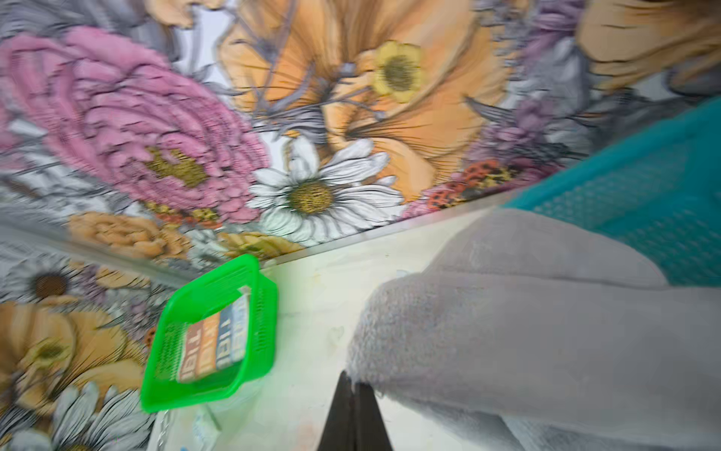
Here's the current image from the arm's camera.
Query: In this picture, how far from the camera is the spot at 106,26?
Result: Its depth is about 9.8 inches.
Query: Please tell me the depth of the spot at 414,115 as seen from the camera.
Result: It's 12.4 inches away.
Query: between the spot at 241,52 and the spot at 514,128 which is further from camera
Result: The spot at 514,128 is further.
